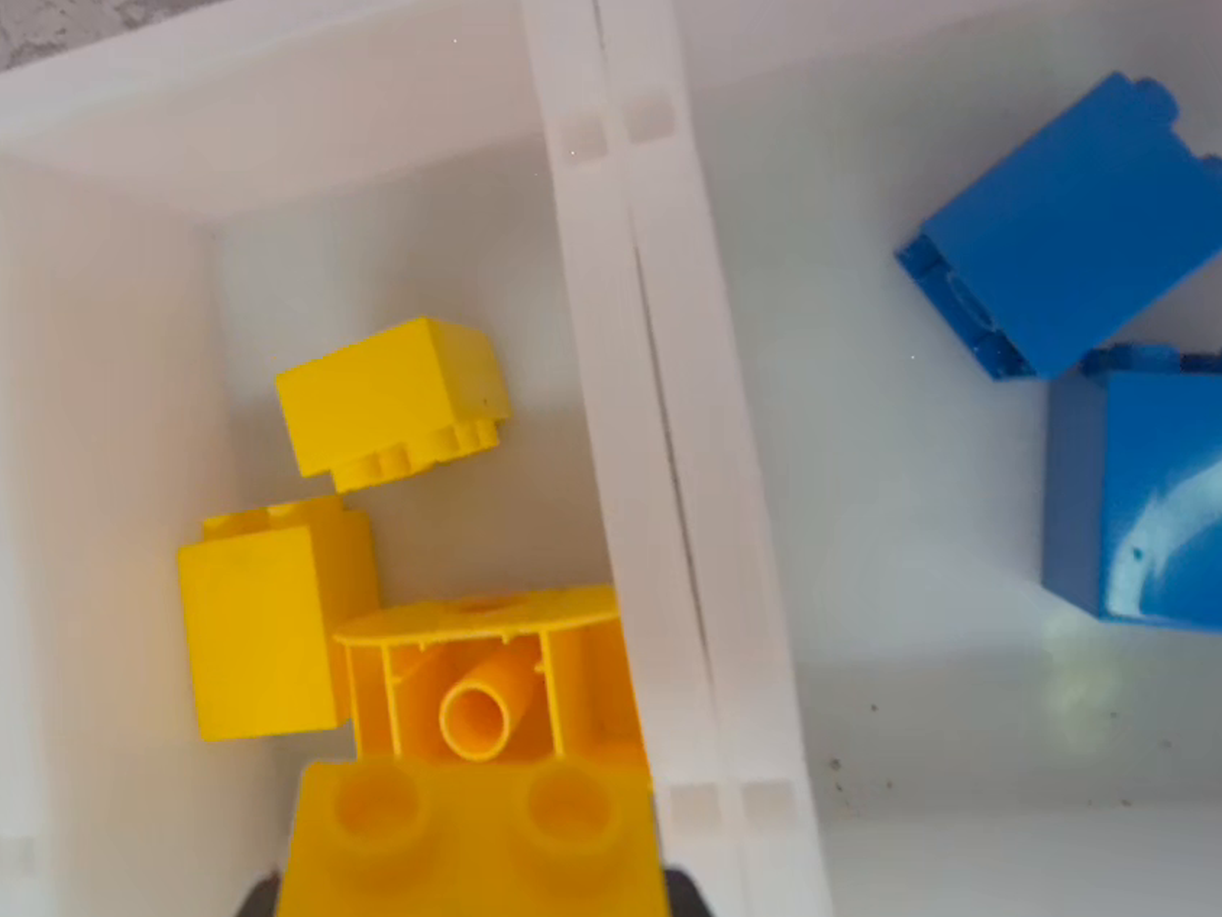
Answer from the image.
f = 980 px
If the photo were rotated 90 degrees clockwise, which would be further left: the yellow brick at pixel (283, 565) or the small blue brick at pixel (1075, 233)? The yellow brick
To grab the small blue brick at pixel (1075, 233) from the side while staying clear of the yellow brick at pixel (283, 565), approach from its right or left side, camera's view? Right
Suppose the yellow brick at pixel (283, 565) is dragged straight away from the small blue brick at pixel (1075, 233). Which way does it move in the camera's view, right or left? Left
